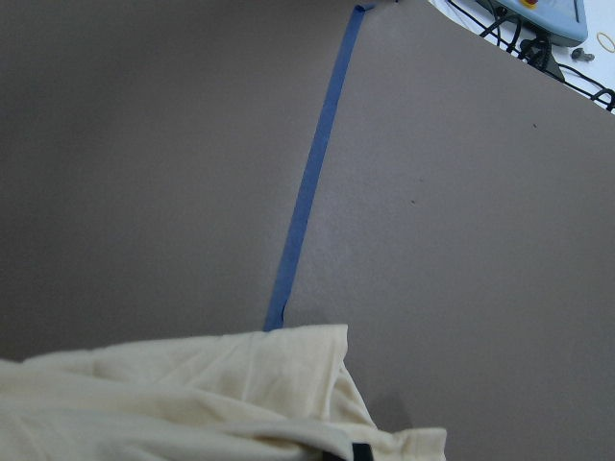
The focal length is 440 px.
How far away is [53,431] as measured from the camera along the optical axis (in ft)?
0.544

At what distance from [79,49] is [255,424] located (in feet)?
0.736

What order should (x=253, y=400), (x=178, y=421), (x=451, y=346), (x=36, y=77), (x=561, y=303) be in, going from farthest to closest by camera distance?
(x=561, y=303)
(x=451, y=346)
(x=36, y=77)
(x=253, y=400)
(x=178, y=421)

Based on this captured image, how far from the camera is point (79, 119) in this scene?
23.6cm

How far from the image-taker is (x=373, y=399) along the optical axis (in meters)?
0.236

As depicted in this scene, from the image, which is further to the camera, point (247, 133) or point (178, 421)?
point (247, 133)

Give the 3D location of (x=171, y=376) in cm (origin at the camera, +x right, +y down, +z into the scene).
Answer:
(-6.1, 6.5, 19.7)

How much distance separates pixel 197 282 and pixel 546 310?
23.9 cm

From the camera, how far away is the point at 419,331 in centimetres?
26.4

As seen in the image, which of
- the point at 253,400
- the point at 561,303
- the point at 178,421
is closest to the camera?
the point at 178,421

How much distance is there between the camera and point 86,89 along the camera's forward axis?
0.802ft

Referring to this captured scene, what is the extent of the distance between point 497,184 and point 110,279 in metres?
0.281

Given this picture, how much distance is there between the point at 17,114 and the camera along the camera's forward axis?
0.225 metres

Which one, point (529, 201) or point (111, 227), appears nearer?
point (111, 227)

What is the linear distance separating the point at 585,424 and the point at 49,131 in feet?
1.182

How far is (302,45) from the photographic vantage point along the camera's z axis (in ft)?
1.064

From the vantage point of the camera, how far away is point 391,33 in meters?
0.371

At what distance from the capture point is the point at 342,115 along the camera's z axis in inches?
12.24

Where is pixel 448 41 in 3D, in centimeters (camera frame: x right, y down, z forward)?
(12.5, -16.8, 39.7)

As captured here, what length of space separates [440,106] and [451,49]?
7.4 cm

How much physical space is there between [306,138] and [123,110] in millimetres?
110

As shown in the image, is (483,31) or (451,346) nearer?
(451,346)

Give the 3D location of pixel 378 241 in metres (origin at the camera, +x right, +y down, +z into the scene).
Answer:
(0.044, 0.008, 0.279)
